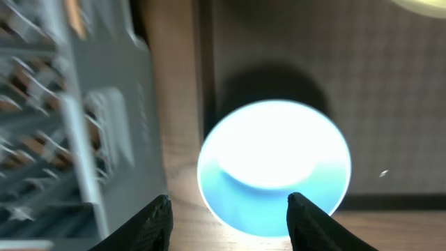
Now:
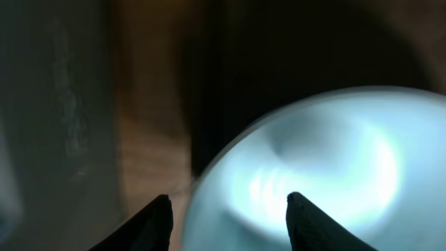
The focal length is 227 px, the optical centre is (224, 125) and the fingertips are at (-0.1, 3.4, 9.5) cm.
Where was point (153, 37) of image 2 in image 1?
[178, 82]
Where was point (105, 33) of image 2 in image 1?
[153, 81]
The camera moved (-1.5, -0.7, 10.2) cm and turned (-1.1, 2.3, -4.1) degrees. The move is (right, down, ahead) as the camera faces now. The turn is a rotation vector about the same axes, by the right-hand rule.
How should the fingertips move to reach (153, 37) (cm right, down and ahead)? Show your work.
Same point in image 1: (178, 82)
Lens distortion: small
Corrected for the turn = (178, 82) rotated by (1.1, -2.3, 4.1) degrees = (172, 74)
Disparity in y = 74 − 37 = 37 px
Pixels from centre = 74 − 125 = -51 px
Depth = (focal length × move down − pixels from centre × move ahead) ÷ disparity = (227 × (-0.7) − (-51) × 10.2) ÷ 37 = (-158.9 − (-520.2)) ÷ 37 = 361.3 ÷ 37 = 9.8 cm
Right of the camera = (x − centre x) × depth ÷ focal length = (153 − 224) × 9.8 ÷ 227 = -3.1 cm
Down from the camera = (y − centre y) × depth ÷ focal length = (37 − 125) × 9.8 ÷ 227 = -3.8 cm
From the fingertips = (right, down, depth) − fingertips = (-3.1, -3.8, 9.8) − (-0.1, 3.4, 9.5) = (-3.0, -7.2, 0.3) cm
Would closing now pinch that exact spot? no
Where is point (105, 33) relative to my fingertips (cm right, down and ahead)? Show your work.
Same point in image 1: (153, 81)
Lens distortion: small
Corrected for the turn = (153, 81) rotated by (1.1, -2.3, 4.1) degrees = (146, 70)
Disparity in x = 146 − 105 = 41 px
Pixels from centre = 146 − 224 = -78 px
Depth = (focal length × move right − pixels from centre × move ahead) ÷ disparity = (227 × (-1.5) − (-78) × 10.2) ÷ 41 = (-340.5 − (-795.6)) ÷ 41 = 455.1 ÷ 41 = 11.1 cm
Right of the camera = (x − centre x) × depth ÷ focal length = (105 − 224) × 11.1 ÷ 227 = -5.8 cm
Down from the camera = (y − centre y) × depth ÷ focal length = (33 − 125) × 11.1 ÷ 227 = -4.5 cm
From the fingertips = (right, down, depth) − fingertips = (-5.8, -4.5, 11.1) − (-0.1, 3.4, 9.5) = (-5.7, -7.9, 1.6) cm
Would closing now pinch that exact spot? no
